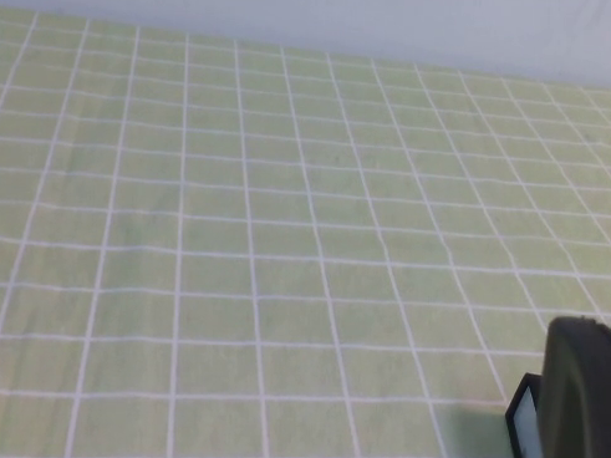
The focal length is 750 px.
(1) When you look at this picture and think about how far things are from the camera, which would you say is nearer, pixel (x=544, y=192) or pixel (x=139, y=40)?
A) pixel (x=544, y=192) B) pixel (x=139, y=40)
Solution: A
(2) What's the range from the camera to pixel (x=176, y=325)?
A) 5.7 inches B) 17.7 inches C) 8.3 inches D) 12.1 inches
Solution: B
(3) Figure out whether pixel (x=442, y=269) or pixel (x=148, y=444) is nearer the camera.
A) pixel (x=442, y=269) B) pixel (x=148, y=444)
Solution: B
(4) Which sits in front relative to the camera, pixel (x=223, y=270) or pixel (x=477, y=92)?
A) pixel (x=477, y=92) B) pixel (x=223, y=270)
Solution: B
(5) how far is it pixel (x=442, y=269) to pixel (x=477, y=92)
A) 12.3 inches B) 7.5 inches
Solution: A
